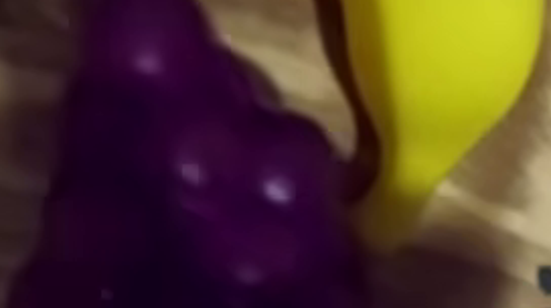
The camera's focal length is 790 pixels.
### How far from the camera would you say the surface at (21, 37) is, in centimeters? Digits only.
13.7

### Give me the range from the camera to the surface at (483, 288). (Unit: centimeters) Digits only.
16.3

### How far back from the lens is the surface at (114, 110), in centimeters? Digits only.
12.0

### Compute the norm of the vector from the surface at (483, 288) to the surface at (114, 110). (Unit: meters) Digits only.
0.089

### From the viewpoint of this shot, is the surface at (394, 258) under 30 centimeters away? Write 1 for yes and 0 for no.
1

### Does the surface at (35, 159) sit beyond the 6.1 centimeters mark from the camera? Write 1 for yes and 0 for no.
1

